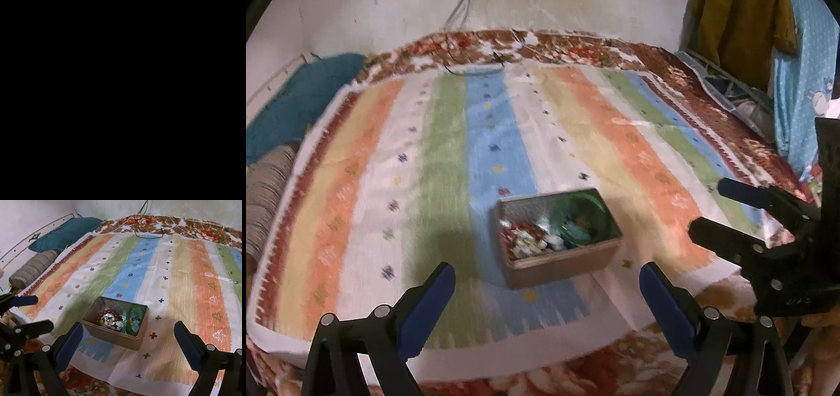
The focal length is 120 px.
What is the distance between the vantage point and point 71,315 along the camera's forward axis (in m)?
0.370

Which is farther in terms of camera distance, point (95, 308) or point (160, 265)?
point (160, 265)

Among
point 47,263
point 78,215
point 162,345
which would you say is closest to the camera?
point 162,345

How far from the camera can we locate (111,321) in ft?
1.080

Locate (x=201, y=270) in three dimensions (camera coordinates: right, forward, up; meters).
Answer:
(0.337, 0.410, 0.111)

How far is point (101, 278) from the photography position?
1.597 feet

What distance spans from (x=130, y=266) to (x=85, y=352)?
1.276 ft

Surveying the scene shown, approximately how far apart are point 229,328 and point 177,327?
293mm

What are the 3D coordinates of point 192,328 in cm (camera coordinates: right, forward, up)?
(18.7, 26.9, -8.4)

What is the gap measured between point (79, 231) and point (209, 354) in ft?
3.596

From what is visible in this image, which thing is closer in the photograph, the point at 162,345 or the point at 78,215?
the point at 162,345

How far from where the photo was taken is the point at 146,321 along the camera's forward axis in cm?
29.7

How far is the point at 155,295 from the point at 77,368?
0.308 meters

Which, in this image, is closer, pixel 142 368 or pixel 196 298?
pixel 142 368

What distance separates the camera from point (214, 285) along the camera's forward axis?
0.348m

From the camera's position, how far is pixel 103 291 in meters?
0.429

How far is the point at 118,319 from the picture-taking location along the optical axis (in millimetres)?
336

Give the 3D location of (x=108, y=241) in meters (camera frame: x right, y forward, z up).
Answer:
(-0.092, 0.752, 0.389)

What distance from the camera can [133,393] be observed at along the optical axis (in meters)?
0.173

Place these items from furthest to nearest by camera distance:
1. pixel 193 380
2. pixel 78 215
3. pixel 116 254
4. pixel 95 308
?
pixel 78 215 → pixel 116 254 → pixel 95 308 → pixel 193 380

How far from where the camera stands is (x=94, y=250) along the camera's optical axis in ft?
2.273

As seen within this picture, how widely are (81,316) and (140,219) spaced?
3.226 feet

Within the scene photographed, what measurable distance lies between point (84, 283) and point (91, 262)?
0.561 ft
